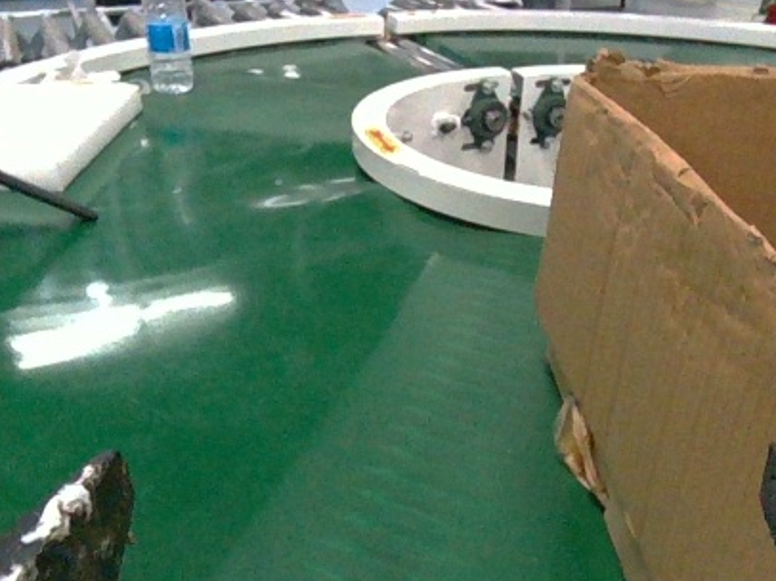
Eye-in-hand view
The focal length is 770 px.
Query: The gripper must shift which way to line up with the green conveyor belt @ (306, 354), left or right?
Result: Left, I think.
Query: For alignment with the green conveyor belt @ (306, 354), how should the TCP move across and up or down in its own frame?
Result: Go 63 mm to the left and 230 mm down.
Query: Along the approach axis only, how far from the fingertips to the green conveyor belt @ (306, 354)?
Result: 360 mm or so.
